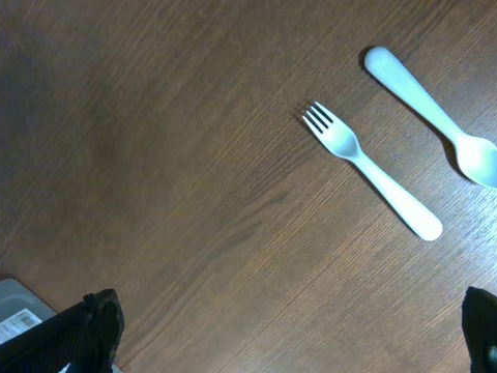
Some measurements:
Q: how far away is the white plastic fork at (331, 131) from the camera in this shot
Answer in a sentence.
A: Looking through the camera, the white plastic fork is about 11.5in away.
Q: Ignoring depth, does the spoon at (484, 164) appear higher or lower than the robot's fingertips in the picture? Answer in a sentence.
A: The spoon at (484, 164) is higher in the picture.
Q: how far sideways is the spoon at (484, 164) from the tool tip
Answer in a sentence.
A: Lining my fingers up with the spoon takes a sideways move of 6.6in right.
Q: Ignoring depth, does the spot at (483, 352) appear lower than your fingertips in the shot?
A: Yes.
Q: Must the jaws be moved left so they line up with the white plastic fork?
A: no
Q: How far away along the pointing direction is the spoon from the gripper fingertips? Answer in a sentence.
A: Measured along the approach axis, the fingertips are short of the spoon by 7.7in.
